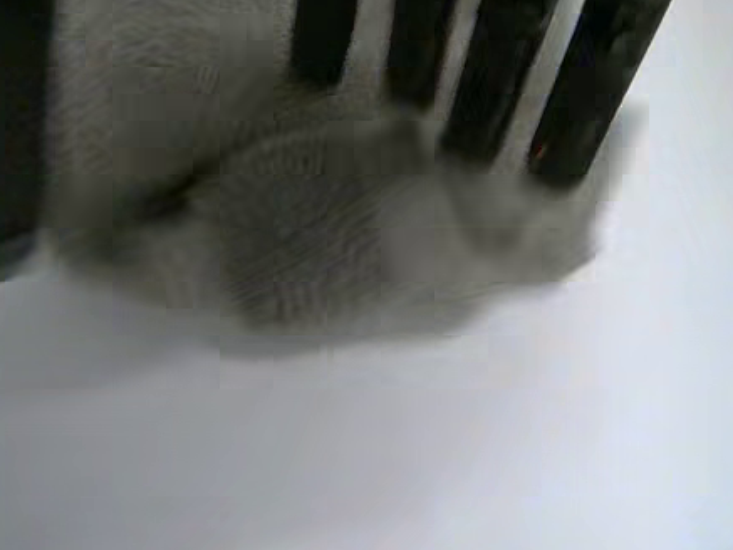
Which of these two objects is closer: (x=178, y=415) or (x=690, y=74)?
(x=178, y=415)

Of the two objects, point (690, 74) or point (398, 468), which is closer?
point (398, 468)

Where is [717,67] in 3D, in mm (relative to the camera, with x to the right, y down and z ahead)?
(262, -155, 504)

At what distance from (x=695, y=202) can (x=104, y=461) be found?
378mm

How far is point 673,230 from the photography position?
15.42 inches

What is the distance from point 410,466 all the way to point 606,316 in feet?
0.478

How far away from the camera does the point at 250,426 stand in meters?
0.201

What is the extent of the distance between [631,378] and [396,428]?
0.149 metres

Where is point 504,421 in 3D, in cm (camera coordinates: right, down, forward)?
(5.4, 5.8, 26.7)

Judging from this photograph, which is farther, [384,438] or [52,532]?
[384,438]

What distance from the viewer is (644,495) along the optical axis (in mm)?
309

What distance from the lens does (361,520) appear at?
216mm

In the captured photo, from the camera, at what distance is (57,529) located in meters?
0.164

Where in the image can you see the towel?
(296, 222)

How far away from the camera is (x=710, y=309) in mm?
393

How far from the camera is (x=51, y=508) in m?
0.165

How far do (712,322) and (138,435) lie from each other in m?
0.334

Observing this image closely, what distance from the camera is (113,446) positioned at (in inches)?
6.94
